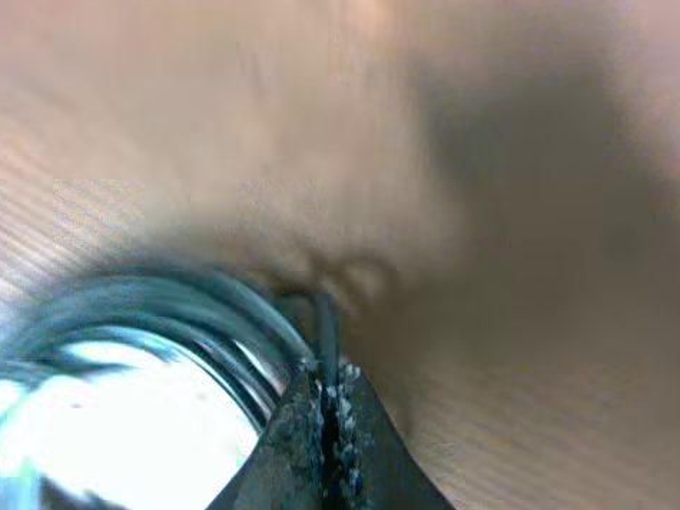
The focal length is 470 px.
**i need the depth for the spot at <63, 30>
No need to be exact.**
166 mm.

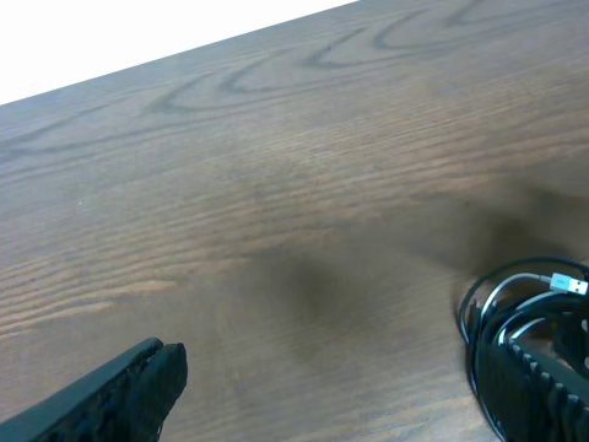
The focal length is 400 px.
**i need the depth for the spot at <300, 334>
No need to be exact.**
341 mm.

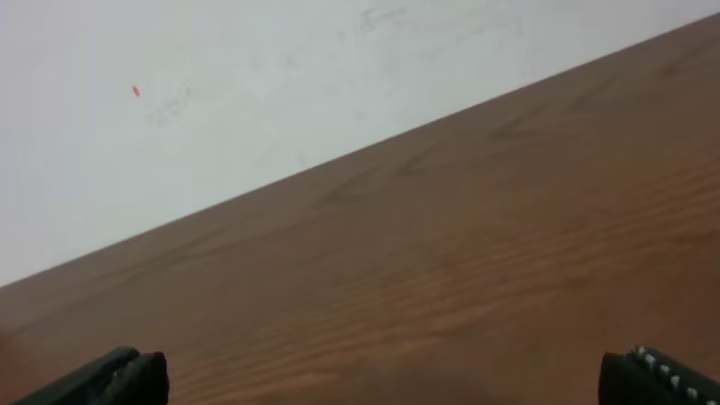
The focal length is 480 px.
**i need the depth for the spot at <469, 256>
No need to be exact.**
377 mm.

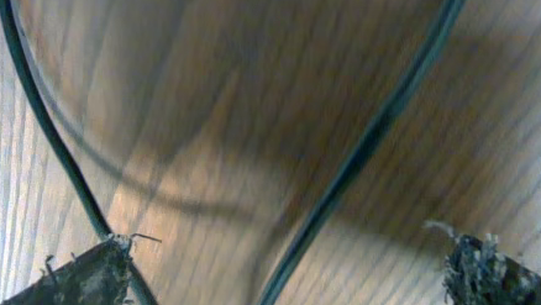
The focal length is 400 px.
**i need the depth for the spot at <342, 245>
No need to be exact.**
118 mm.

